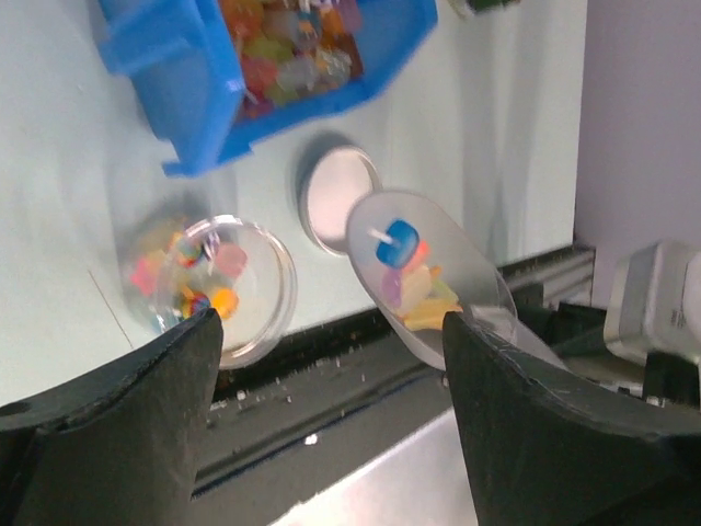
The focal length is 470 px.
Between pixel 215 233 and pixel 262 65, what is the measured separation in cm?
10.5

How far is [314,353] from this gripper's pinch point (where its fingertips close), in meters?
0.25

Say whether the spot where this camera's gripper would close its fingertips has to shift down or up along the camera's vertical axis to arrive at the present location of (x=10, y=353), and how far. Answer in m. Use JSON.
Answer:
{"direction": "down", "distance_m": 0.029}

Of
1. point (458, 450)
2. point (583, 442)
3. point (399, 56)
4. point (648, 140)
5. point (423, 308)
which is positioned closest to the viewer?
point (583, 442)

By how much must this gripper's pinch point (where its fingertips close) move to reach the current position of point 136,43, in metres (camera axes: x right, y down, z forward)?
(-0.090, -0.118, 0.060)

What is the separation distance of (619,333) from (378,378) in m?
0.29

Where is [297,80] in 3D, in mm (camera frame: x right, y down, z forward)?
(-32, -110, 282)

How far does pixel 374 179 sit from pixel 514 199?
267 millimetres

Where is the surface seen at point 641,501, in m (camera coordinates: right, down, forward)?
(0.036, 0.029, 0.058)

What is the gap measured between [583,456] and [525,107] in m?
0.59

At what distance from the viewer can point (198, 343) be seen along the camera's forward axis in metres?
0.12

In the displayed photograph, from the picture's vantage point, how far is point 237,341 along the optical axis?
1.090ft

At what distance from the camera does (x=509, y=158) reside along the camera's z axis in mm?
576

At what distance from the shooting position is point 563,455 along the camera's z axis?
72mm

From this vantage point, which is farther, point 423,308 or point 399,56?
point 399,56

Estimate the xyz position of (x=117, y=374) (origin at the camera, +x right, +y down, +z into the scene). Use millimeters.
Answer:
(-46, 22, 91)

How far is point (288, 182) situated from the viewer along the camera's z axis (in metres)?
0.35

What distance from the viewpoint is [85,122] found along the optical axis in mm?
248

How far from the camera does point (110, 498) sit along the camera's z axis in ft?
0.25

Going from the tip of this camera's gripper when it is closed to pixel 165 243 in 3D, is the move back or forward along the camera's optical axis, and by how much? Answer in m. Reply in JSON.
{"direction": "forward", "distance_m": 0.132}

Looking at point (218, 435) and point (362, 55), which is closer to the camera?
point (362, 55)

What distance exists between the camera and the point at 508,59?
1.785 ft

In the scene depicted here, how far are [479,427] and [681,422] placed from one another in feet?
0.18

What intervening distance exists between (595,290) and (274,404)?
0.67 m

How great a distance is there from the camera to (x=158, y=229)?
28.2 cm

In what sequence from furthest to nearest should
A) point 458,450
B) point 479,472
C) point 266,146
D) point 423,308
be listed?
point 458,450, point 266,146, point 423,308, point 479,472

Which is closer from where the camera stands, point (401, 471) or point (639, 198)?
point (401, 471)
